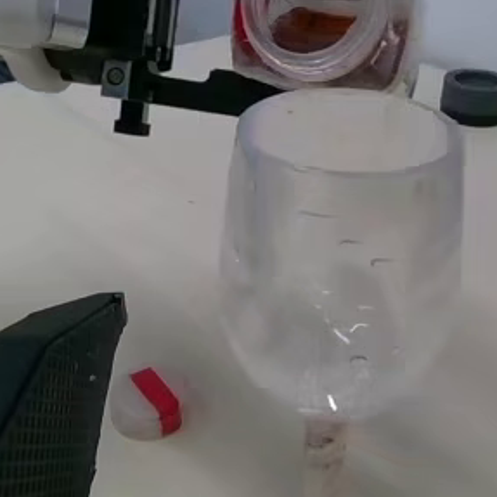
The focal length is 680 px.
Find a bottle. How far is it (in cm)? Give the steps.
Position in the image: (322, 6)
Edge pixels: (233, 5), (418, 15)
Apparent size = sqrt((418 - 233)**2 + (15 - 5)**2) = 185 px
Physical size ~ 6.1 cm
Distance = focal length * physical size / apparent size = 680 * 6.1 / 185 = 22.4 cm
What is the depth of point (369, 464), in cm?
30.0
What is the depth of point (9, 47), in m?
0.227
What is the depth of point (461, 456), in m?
0.305
